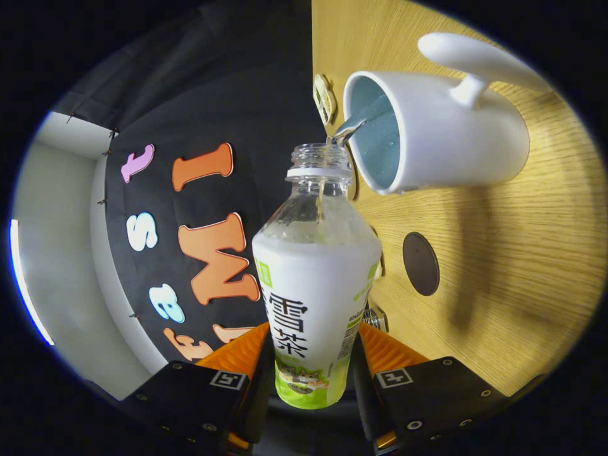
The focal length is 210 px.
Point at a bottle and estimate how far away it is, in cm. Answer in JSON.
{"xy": [316, 247], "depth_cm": 7.6}
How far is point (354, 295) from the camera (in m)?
0.085
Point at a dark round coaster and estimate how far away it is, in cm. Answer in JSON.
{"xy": [421, 263], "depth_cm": 26.3}
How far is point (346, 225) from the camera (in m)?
0.085
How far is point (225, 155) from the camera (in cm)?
69.1
